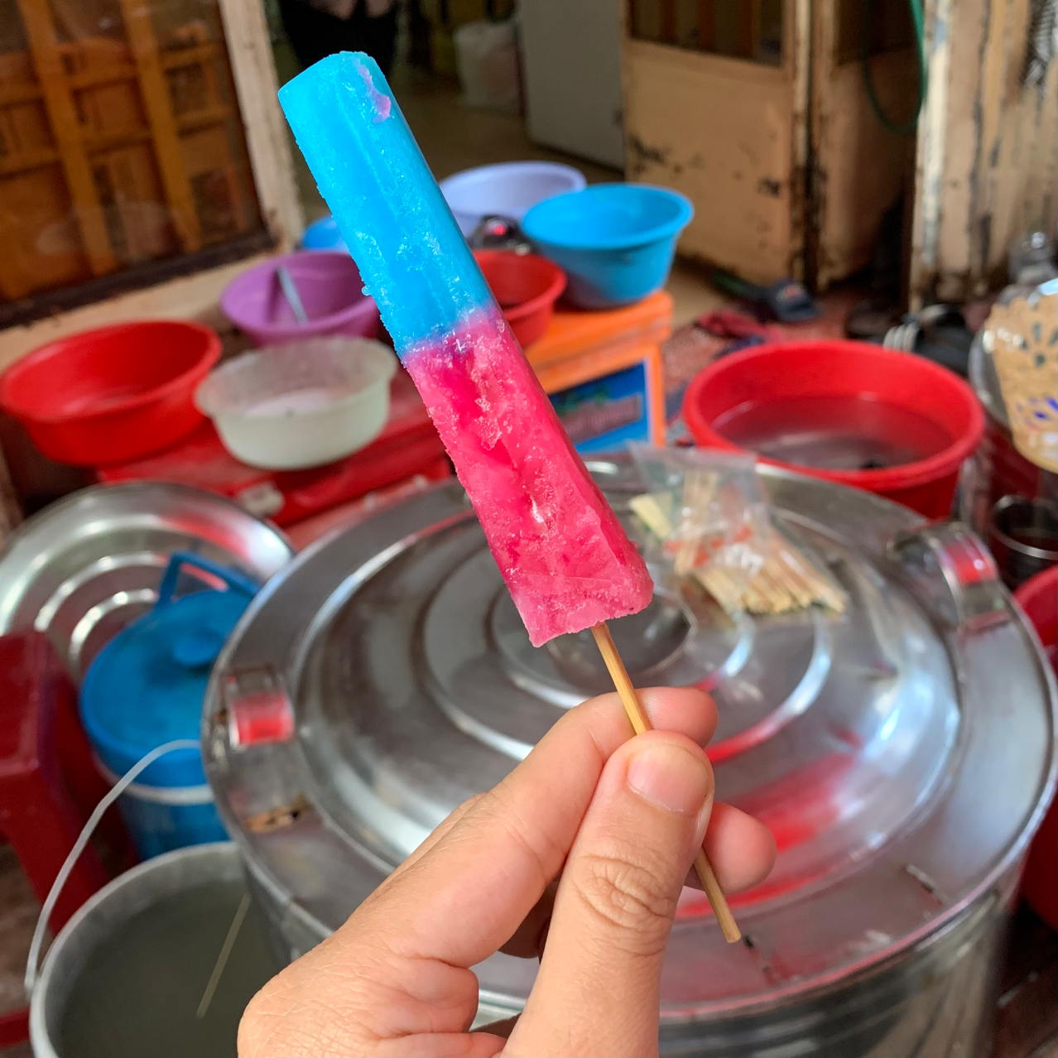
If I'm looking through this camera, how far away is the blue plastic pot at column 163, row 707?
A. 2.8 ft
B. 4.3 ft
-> B
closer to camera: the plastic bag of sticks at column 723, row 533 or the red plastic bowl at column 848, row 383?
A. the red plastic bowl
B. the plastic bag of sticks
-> B
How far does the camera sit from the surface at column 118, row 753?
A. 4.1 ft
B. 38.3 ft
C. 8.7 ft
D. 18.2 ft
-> A
